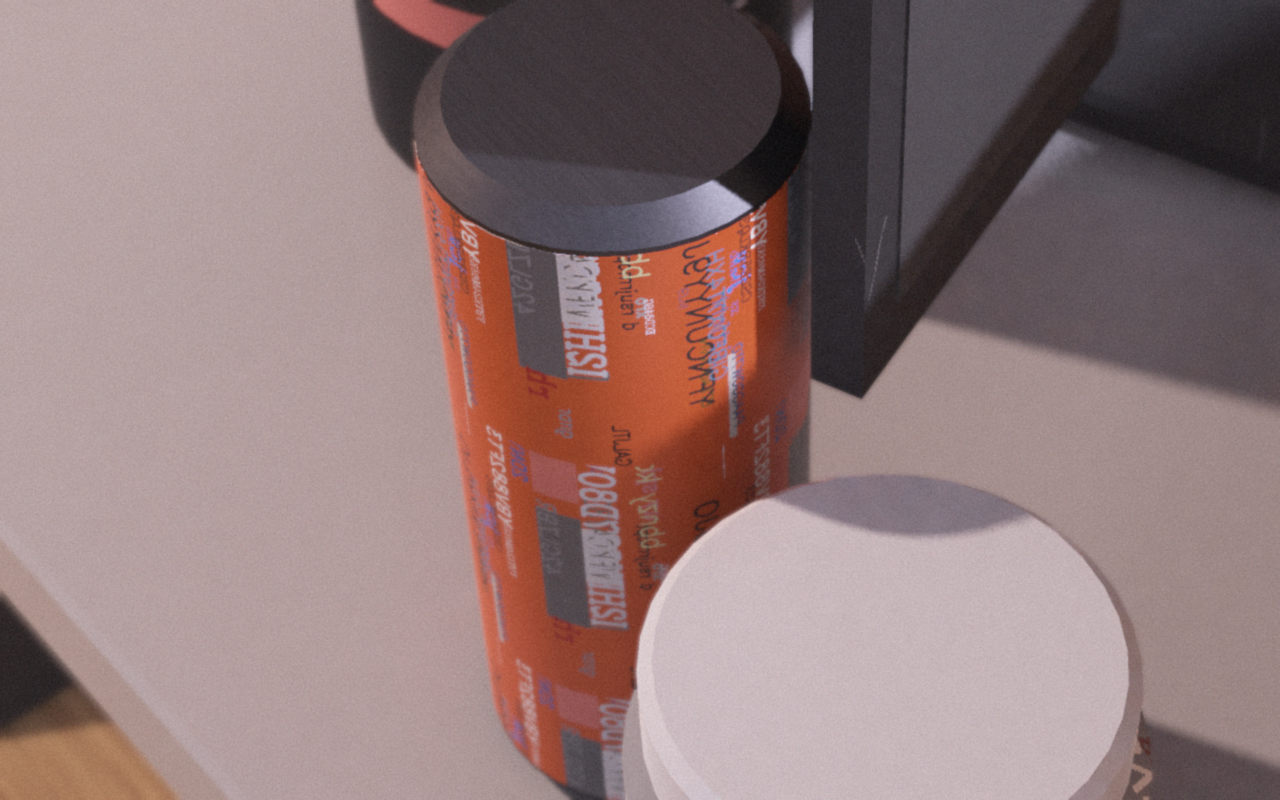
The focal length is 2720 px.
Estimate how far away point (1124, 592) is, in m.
0.47
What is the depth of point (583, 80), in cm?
35.9
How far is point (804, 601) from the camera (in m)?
0.35
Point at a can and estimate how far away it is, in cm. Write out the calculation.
Pixel: (612, 326)
Edge pixels: (451, 400), (810, 400)
Apparent span = 810 - 451 = 359 px
Real span ≈ 5.1 cm
Distance = focal length × real span / apparent span = 2720 × 5.1 / 359 = 38.6 cm
